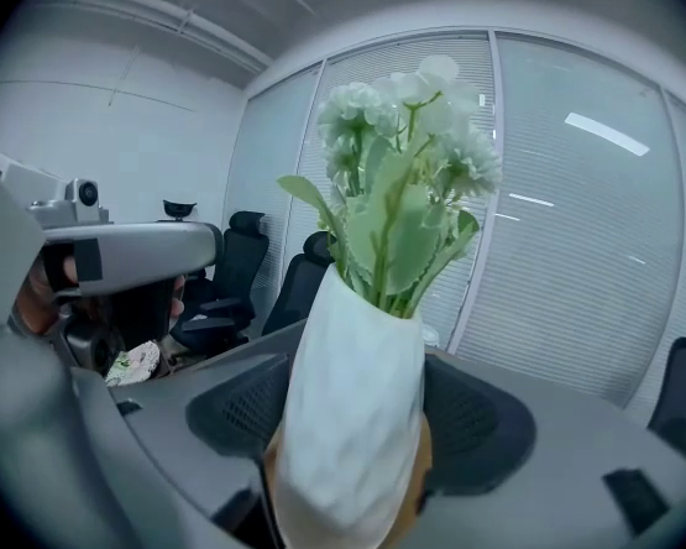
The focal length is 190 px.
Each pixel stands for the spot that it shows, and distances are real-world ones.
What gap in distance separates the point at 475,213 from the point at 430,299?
405 mm

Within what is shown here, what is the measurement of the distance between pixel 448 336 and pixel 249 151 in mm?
2014

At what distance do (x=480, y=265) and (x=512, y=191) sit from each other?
32.0 cm

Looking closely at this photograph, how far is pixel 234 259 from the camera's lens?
4.209 ft

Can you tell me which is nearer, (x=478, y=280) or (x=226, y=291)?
(x=478, y=280)

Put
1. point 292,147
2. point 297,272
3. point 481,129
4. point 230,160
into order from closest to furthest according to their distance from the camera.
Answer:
point 481,129
point 297,272
point 292,147
point 230,160

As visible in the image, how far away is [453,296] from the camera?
701 millimetres

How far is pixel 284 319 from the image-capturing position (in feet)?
2.981

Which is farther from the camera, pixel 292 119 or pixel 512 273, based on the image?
pixel 292 119

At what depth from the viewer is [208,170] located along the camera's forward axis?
1.554 meters

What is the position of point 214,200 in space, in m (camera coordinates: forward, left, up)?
(1.681, 1.357, 0.751)

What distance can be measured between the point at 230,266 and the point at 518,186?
172.4cm

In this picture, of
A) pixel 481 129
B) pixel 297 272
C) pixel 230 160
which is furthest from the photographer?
pixel 230 160

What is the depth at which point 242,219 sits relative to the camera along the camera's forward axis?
1240mm

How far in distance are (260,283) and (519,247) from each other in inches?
62.58

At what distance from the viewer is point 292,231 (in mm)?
1150

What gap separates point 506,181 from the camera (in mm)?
511

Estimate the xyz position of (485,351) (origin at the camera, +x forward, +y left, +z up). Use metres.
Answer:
(0.628, -0.588, -0.333)

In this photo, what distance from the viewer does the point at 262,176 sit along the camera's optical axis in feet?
4.234

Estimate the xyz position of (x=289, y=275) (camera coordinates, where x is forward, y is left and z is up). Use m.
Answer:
(0.972, 0.281, -0.004)

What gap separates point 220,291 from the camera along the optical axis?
1.340m

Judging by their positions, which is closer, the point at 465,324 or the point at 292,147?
the point at 465,324

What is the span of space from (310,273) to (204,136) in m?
1.973
